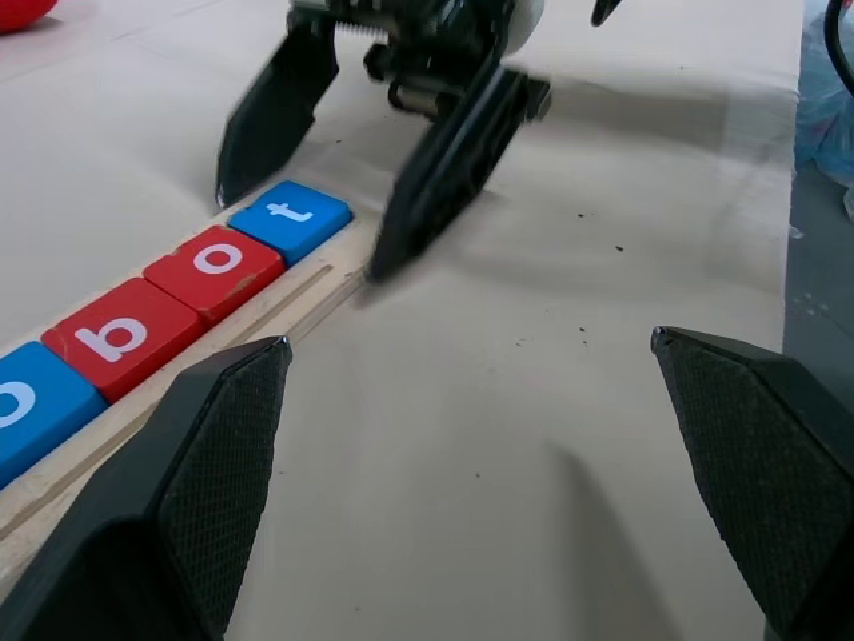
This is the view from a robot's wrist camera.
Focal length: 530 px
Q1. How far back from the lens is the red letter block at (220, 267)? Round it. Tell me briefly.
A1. In camera coordinates, the red letter block at (220, 267) has a depth of 6 inches.

